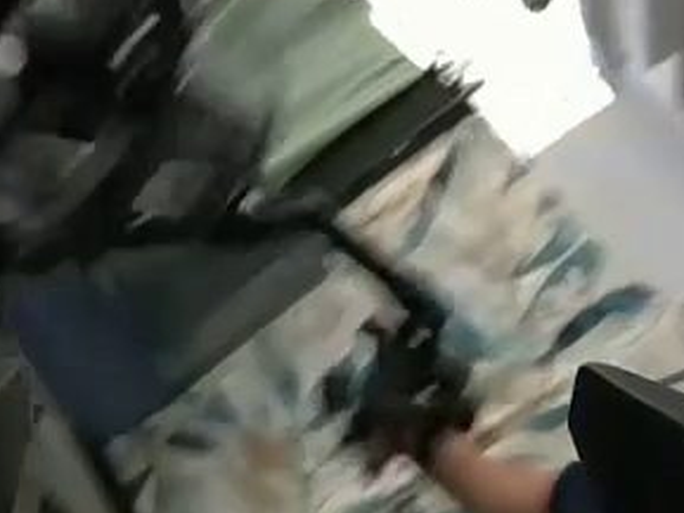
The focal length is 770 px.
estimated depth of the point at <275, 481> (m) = 2.00
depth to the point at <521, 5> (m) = 2.84
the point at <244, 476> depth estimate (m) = 2.02
